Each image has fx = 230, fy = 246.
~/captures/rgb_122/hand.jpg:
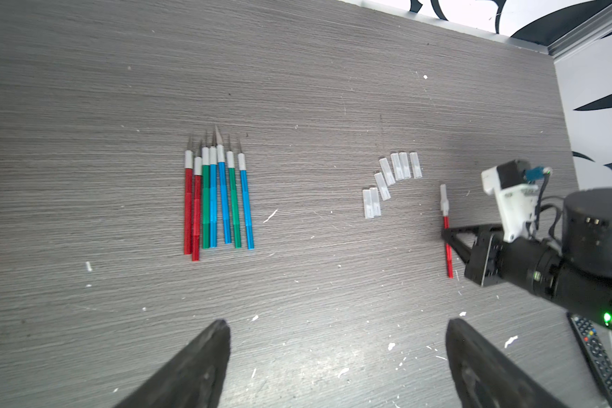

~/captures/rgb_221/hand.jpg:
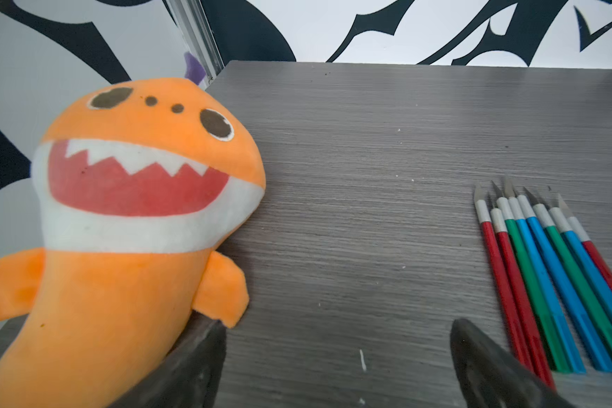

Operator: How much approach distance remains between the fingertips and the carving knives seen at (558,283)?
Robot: 56 mm
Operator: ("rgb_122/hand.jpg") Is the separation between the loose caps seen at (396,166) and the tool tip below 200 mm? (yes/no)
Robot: no
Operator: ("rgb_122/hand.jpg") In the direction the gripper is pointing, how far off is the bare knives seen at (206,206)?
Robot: 186 mm
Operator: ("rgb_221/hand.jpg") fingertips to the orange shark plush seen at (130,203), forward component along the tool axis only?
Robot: 42 mm
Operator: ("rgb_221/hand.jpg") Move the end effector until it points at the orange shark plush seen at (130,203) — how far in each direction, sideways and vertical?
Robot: left: 101 mm and up: 35 mm
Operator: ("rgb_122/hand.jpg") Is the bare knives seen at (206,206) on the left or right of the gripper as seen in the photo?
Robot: left
